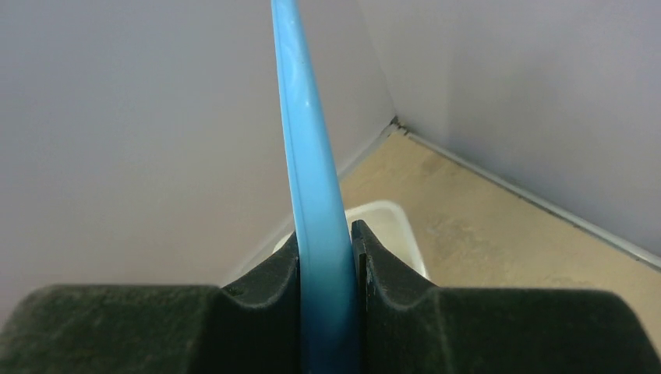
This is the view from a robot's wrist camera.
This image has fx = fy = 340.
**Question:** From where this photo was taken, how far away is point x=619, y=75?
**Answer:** 38.2 centimetres

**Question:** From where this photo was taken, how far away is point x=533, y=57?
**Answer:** 44.9 centimetres

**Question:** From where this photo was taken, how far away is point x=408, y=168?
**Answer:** 77.6 centimetres

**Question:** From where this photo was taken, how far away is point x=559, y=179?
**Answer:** 58.5 centimetres

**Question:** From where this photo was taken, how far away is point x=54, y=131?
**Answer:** 46.8 centimetres

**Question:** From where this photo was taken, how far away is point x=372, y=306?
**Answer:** 7.6 centimetres

